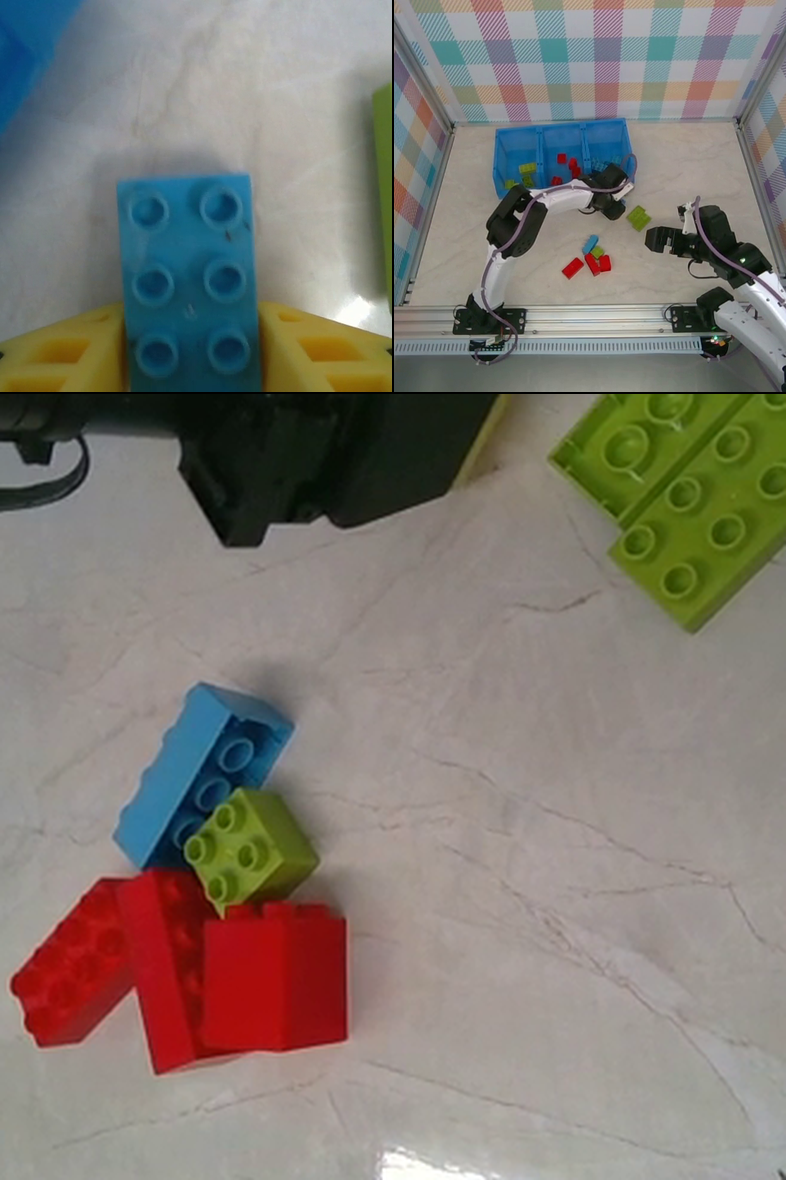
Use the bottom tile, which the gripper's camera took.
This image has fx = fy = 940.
Q1. Which way should you move, and how far in each direction, so you point directly at the green brick at pixel (742,452)?
A1. 3.3in to the right; 1.8in up.

Q2. Looking down the gripper's axis, how far ahead of the tips is the green brick at pixel (742,452)?
A2. Approx. 7.0in.

